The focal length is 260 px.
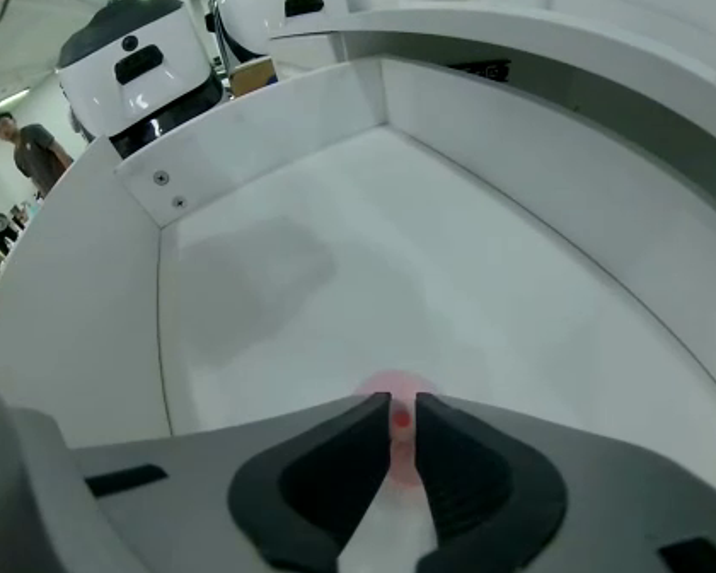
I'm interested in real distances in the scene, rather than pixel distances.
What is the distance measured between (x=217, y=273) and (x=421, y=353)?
162 mm

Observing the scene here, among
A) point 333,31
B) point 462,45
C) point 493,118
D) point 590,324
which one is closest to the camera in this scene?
point 590,324

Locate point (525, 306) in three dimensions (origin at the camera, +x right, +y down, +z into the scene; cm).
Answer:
(9.7, 1.3, 13.0)

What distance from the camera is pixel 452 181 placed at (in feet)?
0.655

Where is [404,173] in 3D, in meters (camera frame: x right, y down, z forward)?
(0.041, -0.103, 0.216)

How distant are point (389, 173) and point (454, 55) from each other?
9.35 inches

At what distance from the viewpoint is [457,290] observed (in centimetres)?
14.6

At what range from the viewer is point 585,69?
0.173ft

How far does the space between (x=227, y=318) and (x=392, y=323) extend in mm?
111

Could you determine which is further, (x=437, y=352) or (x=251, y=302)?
(x=251, y=302)

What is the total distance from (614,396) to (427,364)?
10.6 centimetres

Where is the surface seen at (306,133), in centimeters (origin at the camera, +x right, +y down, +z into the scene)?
(-6.0, -16.0, 24.8)

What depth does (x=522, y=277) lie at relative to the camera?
0.140m

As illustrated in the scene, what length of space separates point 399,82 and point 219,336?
279mm

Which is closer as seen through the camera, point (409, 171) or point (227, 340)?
point (227, 340)

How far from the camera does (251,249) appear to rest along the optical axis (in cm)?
19.9

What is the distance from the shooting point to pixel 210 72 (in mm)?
757

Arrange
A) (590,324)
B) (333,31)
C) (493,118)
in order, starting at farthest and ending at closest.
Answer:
1. (333,31)
2. (493,118)
3. (590,324)

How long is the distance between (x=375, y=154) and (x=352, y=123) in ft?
0.192

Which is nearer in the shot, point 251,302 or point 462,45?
point 251,302

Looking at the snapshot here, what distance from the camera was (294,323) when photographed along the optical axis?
0.157m

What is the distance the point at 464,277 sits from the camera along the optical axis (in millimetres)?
150

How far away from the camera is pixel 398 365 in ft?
0.430
